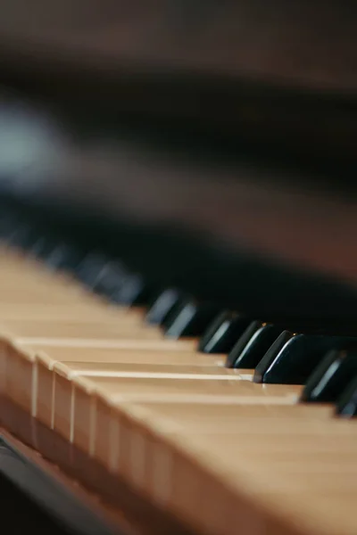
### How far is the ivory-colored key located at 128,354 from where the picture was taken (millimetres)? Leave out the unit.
392

